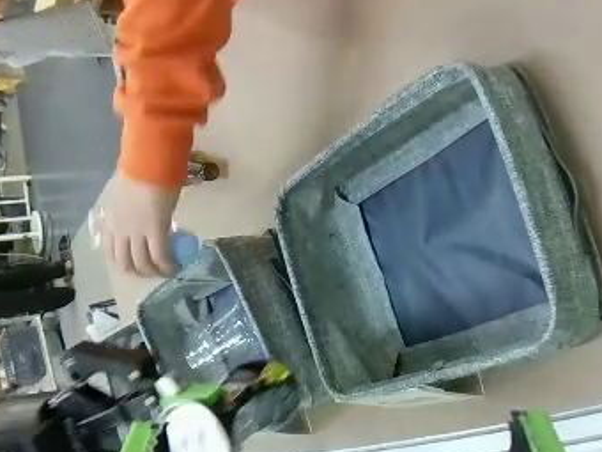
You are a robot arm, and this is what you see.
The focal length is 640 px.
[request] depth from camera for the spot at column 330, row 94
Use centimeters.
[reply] ~69.7 cm
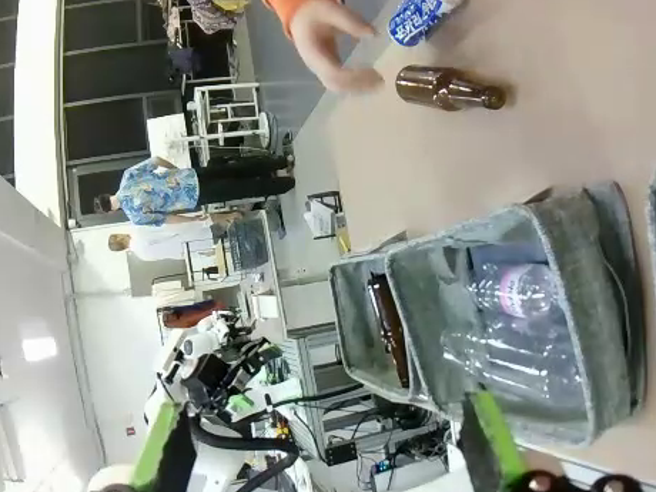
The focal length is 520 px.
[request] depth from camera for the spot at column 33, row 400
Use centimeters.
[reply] ~371.0 cm
